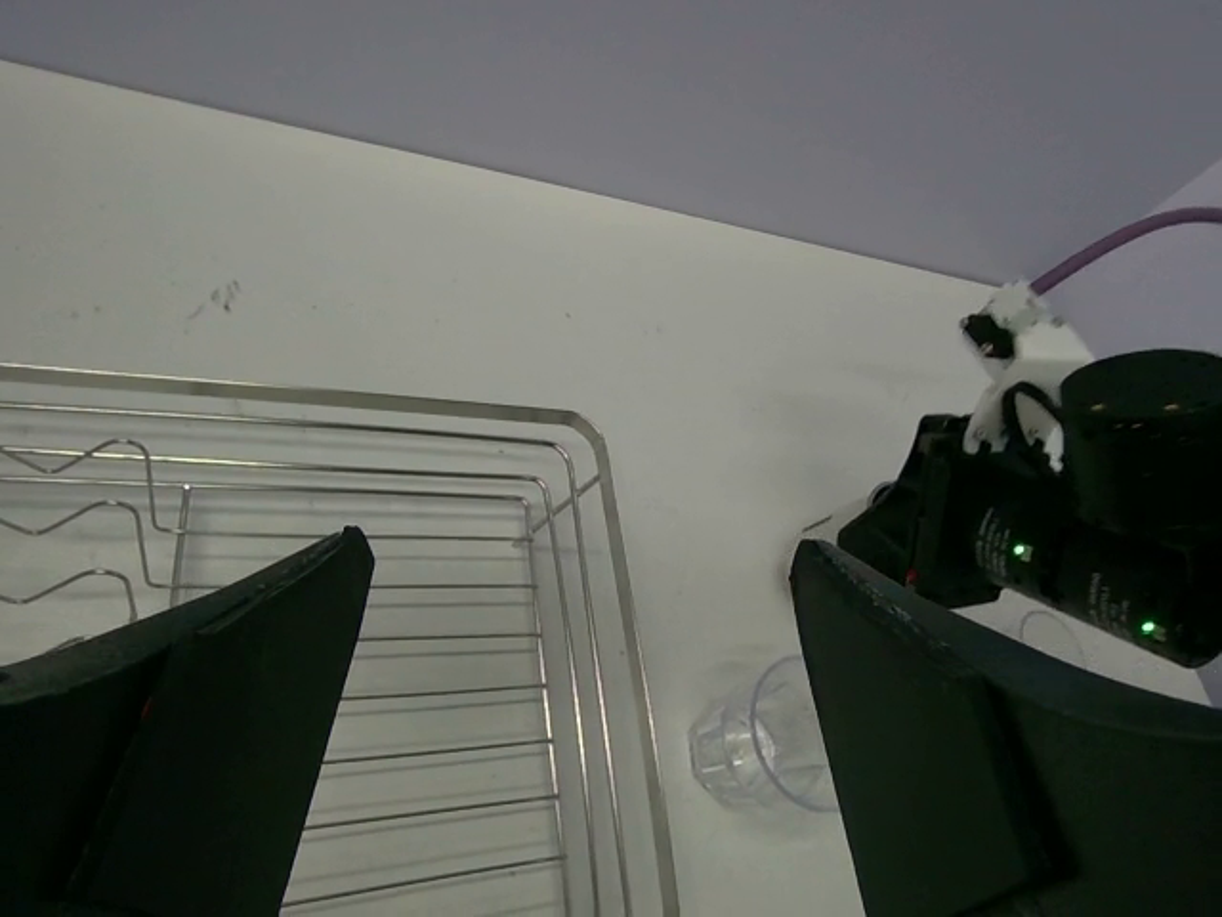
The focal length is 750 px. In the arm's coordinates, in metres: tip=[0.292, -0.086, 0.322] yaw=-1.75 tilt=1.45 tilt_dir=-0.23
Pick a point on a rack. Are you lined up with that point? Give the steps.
Rack: at (489, 784)
Spot straight below the gripper: (362, 779)
Error right in the image ~ 0.069 m
Error up in the image ~ 0.002 m
Image right, in the arm's axes = (cos(yaw), sin(yaw)) = (cos(-1.75), sin(-1.75)) = (-0.178, -0.984)
Image up, in the arm's axes = (-sin(yaw), cos(yaw)) = (0.984, -0.178)
Move = error right * image right + error up * image up = 0.069 * (-0.178, -0.984) + 0.002 * (0.984, -0.178) = (-0.010, -0.068) m
Goal = tip + move = (0.292, -0.086) + (-0.010, -0.068) = (0.282, -0.154) m
Distance to move = sqrt((-0.010)**2 + (-0.068)**2) = 0.069 m
Lined up (within 0.02 m)? 0.069 >= 0.02, so no
